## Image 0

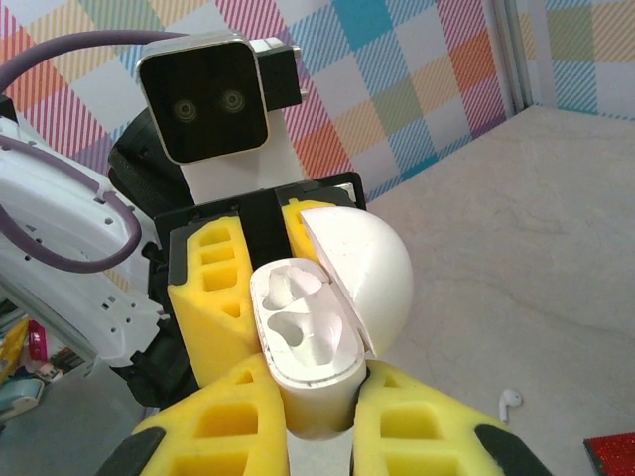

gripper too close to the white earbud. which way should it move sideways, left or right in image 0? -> left
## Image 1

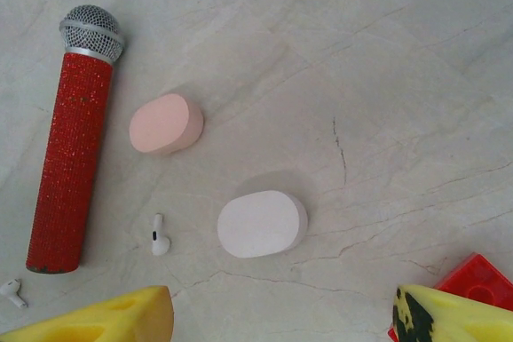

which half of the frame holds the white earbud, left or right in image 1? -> left
